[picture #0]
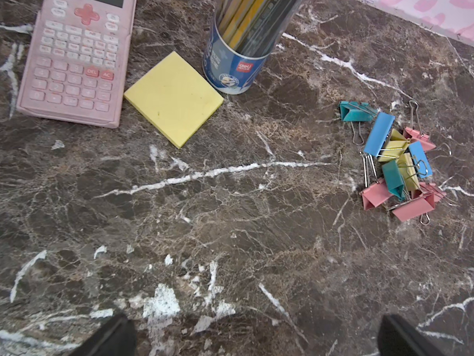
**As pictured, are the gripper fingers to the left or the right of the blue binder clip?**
Left

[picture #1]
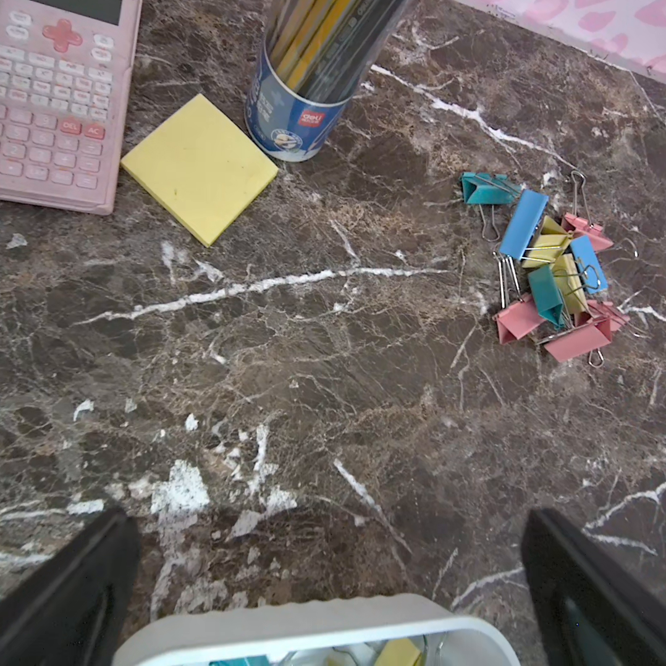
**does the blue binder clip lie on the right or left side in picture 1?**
Right

